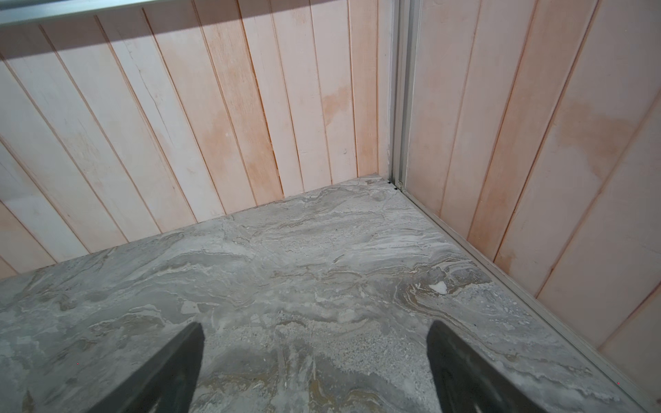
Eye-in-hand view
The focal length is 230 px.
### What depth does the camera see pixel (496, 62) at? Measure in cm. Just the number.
30.6

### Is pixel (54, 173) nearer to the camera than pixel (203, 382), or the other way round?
pixel (203, 382)

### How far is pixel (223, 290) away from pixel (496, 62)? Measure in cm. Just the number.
49.3

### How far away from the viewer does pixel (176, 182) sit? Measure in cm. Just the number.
47.4

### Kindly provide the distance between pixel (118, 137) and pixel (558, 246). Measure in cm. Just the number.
68.9

